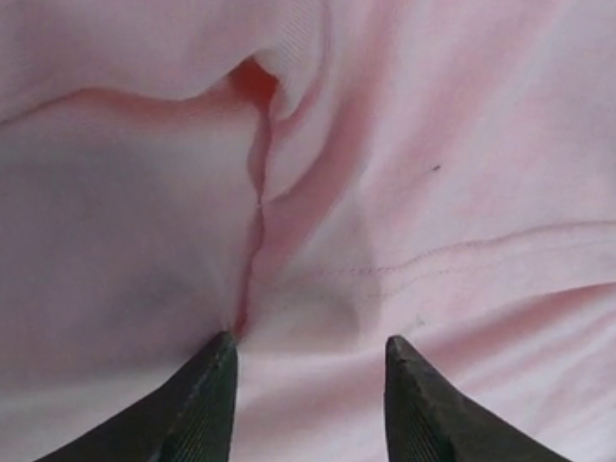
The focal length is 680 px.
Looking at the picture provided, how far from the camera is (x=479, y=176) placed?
0.169m

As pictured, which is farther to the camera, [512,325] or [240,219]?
[512,325]

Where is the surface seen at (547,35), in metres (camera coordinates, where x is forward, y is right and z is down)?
(0.158, 0.056, -0.045)

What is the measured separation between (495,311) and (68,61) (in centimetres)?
14.2

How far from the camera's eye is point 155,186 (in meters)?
0.126

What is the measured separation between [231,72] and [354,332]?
0.074 meters

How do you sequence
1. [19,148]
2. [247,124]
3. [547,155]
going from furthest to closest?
[547,155], [247,124], [19,148]

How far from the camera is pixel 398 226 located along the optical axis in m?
0.161

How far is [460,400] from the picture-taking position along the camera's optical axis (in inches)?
4.13

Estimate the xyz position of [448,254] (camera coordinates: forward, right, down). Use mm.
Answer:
(175, 36, 6)

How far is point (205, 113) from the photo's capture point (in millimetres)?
126

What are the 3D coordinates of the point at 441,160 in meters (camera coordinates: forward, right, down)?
(0.159, 0.031, -0.016)

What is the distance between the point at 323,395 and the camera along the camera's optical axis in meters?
0.179

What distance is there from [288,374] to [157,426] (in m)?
0.080

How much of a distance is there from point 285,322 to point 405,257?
0.034 meters

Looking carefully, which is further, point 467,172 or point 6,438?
point 467,172

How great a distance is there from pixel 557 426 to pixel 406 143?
0.158 m

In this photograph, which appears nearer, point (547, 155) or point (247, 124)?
point (247, 124)

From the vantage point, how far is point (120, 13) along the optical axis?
106mm

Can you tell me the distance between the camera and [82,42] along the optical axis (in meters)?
0.106

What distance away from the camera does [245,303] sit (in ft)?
0.494

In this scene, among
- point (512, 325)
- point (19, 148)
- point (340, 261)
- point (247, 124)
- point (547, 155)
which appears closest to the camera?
point (19, 148)

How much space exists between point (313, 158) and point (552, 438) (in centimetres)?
17.8
